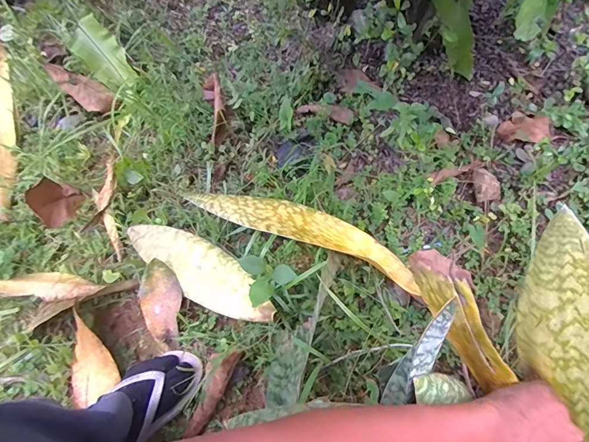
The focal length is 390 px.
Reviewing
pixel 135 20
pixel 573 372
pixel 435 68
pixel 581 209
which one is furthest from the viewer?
pixel 135 20

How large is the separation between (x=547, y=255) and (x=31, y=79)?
122.0 cm

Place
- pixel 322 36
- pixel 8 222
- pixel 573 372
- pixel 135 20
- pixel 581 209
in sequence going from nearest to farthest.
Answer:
pixel 573 372 → pixel 581 209 → pixel 8 222 → pixel 322 36 → pixel 135 20

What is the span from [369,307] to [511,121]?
0.506 m

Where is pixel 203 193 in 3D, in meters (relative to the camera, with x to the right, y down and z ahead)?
(-0.171, -0.050, 0.737)

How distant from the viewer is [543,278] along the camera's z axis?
0.324 metres

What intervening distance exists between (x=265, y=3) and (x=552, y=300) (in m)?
1.306

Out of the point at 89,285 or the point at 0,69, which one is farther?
the point at 0,69

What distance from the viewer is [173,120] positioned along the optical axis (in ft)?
2.854

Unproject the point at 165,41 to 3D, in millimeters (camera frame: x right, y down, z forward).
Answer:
(-374, -519, 1156)

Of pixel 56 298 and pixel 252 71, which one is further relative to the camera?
pixel 252 71

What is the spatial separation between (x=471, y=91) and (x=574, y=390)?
0.684 metres

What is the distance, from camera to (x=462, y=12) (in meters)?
0.727

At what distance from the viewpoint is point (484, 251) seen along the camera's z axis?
0.670 m

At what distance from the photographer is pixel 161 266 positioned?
650mm

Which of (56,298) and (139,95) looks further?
(139,95)

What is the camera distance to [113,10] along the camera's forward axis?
117.8 cm

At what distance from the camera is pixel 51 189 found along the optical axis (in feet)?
2.483

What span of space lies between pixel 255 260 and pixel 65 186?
432 mm

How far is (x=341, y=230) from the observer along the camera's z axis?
0.673 meters

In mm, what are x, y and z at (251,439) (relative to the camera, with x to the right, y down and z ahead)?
(-25, 128, 222)

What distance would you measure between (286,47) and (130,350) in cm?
84.5

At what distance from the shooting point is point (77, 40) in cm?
104.9
